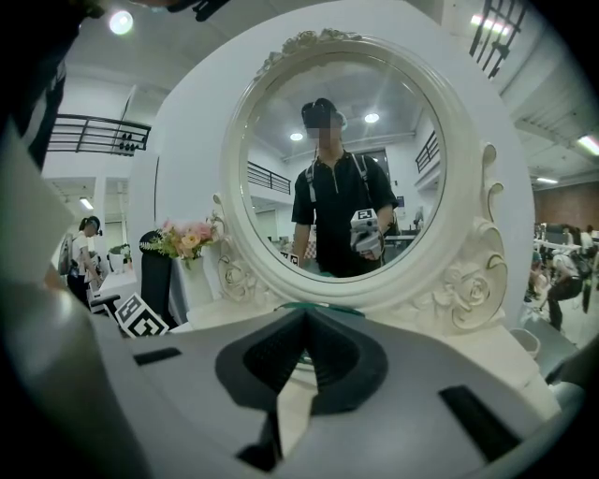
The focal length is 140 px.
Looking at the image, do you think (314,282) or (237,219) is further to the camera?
(237,219)

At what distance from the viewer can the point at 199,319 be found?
0.294m

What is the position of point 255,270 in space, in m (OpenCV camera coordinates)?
(-0.108, 0.074, 0.309)

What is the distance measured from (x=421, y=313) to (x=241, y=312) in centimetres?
40.5

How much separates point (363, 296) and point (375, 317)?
49 mm

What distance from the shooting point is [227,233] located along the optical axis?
35.1 cm

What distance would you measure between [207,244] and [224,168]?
0.215 meters

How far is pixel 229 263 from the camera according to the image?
0.369m

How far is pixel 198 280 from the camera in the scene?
378 mm

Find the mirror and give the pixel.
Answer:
(337, 160)

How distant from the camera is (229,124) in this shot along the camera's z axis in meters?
0.316

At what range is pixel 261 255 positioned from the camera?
30.5cm

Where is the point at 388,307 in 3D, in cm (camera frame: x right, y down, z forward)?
(14.0, 11.2, 19.5)

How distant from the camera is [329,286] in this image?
0.821 ft

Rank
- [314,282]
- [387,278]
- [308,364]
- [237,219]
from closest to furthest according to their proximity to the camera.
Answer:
1. [308,364]
2. [387,278]
3. [314,282]
4. [237,219]

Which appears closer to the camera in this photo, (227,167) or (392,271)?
(392,271)

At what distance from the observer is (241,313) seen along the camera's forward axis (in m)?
0.332

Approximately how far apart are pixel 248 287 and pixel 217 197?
0.851 feet
